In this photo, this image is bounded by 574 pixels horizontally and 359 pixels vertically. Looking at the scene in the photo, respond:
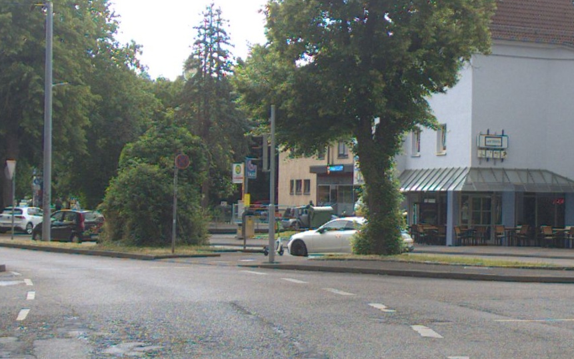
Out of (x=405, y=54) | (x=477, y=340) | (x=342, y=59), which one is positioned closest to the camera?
(x=477, y=340)

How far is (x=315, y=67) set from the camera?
29965 millimetres

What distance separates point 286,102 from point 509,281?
35.8 feet

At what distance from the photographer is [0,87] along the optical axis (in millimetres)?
63185

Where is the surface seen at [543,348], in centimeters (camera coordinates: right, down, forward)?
(281, 177, 1160)

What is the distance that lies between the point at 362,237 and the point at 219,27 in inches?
1881

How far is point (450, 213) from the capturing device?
49.2 metres

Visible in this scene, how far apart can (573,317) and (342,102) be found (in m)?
16.2

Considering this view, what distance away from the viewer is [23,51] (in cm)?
6253

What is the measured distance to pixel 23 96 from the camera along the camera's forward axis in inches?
2510

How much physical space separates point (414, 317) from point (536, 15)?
37.7m

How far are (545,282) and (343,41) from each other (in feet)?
31.7

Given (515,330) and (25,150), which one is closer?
(515,330)

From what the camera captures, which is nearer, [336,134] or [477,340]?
[477,340]

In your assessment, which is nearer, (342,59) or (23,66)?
(342,59)

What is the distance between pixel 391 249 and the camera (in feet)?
99.0

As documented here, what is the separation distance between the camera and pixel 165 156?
3656 centimetres

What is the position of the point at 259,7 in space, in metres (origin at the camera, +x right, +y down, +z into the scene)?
(-0.66, -4.10, 27.07)

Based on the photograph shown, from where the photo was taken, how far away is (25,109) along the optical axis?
65059mm

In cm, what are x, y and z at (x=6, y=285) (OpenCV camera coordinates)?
(-518, 188, 2049)

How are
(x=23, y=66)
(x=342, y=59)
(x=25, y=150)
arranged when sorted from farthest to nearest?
1. (x=25, y=150)
2. (x=23, y=66)
3. (x=342, y=59)

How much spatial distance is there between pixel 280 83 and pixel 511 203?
20665 millimetres

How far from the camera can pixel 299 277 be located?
23527 mm
